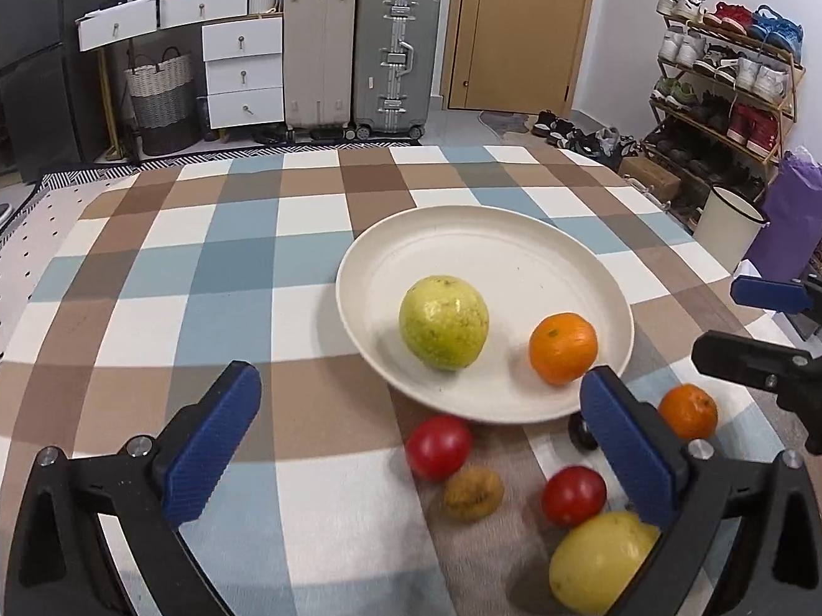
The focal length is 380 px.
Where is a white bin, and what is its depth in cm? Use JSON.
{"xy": [729, 222], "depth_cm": 109.8}
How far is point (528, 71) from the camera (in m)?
2.38
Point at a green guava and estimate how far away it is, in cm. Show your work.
Location: (443, 323)
Endpoints: (428, 367), (458, 278)
Size in the image = sqrt((458 - 428)**2 + (367 - 278)**2) = 94 px
Physical size ~ 6.0 cm
Distance = focal length * physical size / size in the image = 380 * 6.0 / 94 = 24.3 cm
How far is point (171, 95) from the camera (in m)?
1.53
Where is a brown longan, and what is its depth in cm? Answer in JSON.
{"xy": [472, 494], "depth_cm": 16.0}
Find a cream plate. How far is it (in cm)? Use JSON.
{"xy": [509, 251], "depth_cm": 35.9}
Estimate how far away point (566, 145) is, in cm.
201.9
